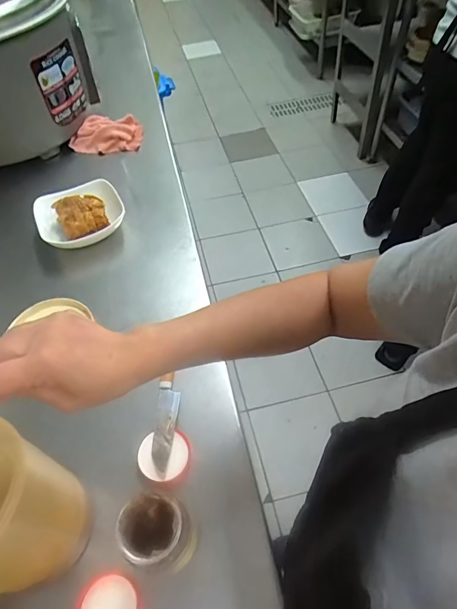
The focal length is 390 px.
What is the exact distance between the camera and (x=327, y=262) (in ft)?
5.923

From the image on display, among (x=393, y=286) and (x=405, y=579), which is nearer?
(x=405, y=579)

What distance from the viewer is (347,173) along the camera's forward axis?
221.7cm

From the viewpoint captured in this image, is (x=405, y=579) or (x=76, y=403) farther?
(x=76, y=403)

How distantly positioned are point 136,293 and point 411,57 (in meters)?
2.110

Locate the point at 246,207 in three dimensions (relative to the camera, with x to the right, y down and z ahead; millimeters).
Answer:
(97, -529, 2139)

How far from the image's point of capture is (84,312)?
2.013 feet

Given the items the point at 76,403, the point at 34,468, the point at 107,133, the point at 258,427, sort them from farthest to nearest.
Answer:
the point at 258,427 > the point at 107,133 > the point at 34,468 > the point at 76,403

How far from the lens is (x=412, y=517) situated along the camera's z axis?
0.691ft

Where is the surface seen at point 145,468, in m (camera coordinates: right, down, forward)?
(-0.096, 0.190, 0.453)

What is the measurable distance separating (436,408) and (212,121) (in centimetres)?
270.7

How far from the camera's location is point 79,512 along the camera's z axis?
0.431 meters

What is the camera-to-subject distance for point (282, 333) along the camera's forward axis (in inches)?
14.18

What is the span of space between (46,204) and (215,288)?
1.036 metres

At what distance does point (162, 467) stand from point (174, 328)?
0.698 feet

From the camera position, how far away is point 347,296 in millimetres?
367

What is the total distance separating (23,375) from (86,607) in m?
0.272

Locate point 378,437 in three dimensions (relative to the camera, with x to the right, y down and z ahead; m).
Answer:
(0.096, 0.085, 0.251)

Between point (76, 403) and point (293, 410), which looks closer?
point (76, 403)

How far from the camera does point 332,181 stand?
2.163 meters

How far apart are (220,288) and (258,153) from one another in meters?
1.200

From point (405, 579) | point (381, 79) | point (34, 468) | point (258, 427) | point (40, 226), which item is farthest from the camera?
point (381, 79)

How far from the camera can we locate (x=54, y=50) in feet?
2.525
